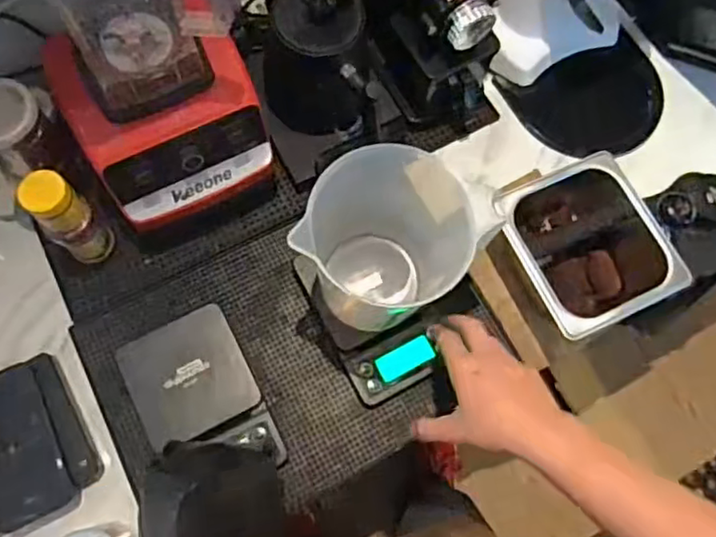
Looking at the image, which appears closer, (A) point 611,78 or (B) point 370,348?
(B) point 370,348

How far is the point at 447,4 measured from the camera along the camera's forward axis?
0.651 m

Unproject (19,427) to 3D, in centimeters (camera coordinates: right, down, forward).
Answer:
(-36.1, 16.6, 67.3)

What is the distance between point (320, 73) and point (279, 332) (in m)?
0.317

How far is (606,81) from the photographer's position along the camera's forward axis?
0.865 meters

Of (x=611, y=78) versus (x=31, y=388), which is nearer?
(x=31, y=388)

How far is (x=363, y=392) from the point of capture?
71.8cm

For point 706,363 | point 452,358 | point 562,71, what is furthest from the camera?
point 706,363

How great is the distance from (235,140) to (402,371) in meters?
0.314

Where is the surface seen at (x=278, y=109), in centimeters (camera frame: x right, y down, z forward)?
(-10.0, -20.0, 76.7)

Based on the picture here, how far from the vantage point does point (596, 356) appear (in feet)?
4.793

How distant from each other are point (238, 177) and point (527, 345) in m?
0.391

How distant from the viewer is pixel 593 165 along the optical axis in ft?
2.336

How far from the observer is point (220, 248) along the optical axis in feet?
2.513

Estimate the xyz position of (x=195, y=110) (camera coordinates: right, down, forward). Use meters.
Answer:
(-0.167, -0.164, 0.629)

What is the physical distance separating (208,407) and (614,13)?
0.731 metres

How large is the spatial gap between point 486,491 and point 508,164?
93.5cm

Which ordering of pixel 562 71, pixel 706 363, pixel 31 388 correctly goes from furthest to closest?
pixel 706 363 → pixel 562 71 → pixel 31 388

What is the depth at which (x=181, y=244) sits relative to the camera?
2.475 ft

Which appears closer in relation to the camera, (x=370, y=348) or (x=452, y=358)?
(x=452, y=358)

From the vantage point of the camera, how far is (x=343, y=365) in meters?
0.727

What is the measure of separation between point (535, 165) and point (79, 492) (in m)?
0.661

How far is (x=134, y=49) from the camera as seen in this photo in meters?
0.593
